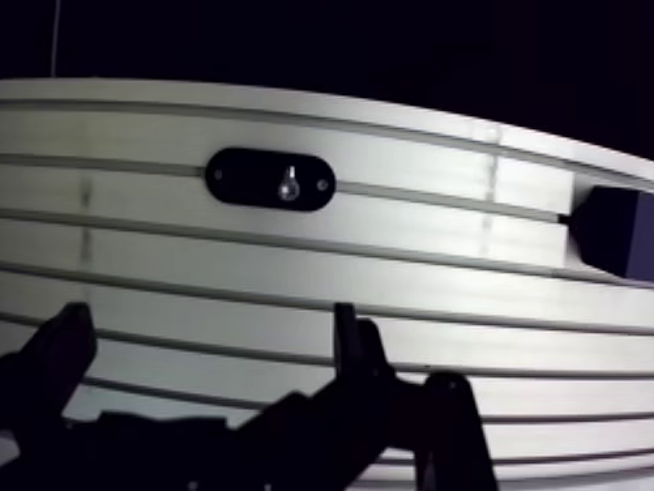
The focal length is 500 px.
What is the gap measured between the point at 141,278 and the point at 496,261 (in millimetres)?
312

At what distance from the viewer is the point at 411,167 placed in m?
0.408

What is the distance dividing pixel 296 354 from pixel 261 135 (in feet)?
0.621

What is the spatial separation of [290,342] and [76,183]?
23.2 cm

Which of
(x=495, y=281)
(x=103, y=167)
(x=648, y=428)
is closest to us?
(x=103, y=167)

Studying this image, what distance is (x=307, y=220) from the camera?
0.409 m

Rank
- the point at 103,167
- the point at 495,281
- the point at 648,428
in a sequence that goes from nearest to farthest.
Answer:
1. the point at 103,167
2. the point at 495,281
3. the point at 648,428

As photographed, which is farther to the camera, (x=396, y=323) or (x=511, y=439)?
(x=511, y=439)

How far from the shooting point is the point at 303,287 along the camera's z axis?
1.368 ft

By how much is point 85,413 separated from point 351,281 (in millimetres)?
284

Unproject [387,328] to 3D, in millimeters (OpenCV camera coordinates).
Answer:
(52, 71, 427)

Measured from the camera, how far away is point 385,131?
40.9cm

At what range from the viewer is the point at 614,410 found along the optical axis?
0.462 meters

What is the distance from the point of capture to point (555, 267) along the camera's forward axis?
435 millimetres

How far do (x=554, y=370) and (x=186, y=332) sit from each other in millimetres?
354

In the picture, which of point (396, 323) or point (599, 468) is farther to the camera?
point (599, 468)

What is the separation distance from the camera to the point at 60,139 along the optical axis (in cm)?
38.3

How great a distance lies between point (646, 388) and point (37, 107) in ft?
2.251

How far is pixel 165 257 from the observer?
40.6cm

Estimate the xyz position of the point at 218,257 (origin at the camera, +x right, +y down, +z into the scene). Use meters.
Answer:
(-0.090, 0.010, 0.409)

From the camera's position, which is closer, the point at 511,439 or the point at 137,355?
the point at 137,355

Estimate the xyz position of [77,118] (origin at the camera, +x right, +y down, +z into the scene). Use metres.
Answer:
(-0.213, -0.111, 0.382)

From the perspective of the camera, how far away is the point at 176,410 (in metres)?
0.426
